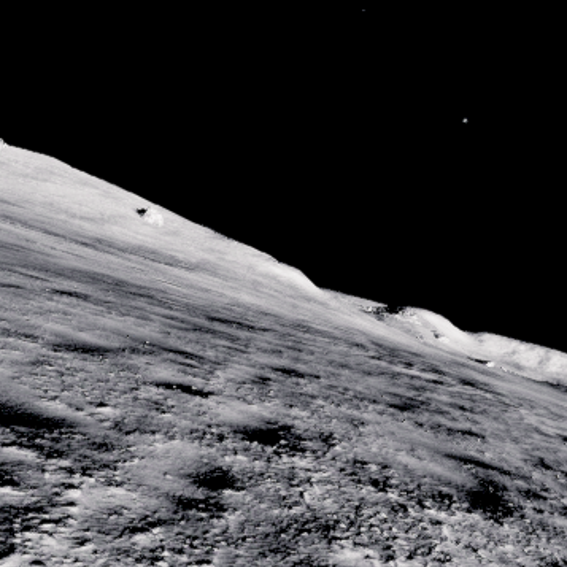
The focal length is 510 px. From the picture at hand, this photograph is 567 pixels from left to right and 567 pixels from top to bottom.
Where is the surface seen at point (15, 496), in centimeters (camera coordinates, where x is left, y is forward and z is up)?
(116, 202, -93)

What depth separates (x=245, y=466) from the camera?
3.49m

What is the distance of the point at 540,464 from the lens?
827 cm

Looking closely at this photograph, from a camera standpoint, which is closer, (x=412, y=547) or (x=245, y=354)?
(x=412, y=547)

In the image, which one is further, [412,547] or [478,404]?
[478,404]

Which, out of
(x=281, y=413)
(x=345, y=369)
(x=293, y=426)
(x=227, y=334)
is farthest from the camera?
(x=345, y=369)

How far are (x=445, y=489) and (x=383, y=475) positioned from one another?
684 millimetres

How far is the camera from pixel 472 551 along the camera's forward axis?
3544 mm

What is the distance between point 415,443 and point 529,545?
2289mm

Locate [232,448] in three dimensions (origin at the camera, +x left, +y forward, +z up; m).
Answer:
(0.40, 3.76, -1.24)

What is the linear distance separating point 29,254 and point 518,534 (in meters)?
13.0

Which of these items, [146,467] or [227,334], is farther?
[227,334]

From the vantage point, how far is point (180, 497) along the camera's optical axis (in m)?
2.63

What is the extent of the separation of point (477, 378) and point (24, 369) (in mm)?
32293

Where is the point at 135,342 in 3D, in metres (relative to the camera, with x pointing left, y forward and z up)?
(1.97, 6.44, -0.79)

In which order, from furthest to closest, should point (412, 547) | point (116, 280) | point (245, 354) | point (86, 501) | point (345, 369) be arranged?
1. point (116, 280)
2. point (345, 369)
3. point (245, 354)
4. point (412, 547)
5. point (86, 501)

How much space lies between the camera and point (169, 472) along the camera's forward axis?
2893mm

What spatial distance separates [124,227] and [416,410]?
57.6 metres

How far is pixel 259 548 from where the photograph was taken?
2.44 metres

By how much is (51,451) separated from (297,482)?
1.75m

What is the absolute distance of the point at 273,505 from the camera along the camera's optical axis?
3015 millimetres

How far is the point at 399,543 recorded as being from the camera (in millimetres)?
3189

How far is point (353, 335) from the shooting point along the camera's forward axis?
110 ft
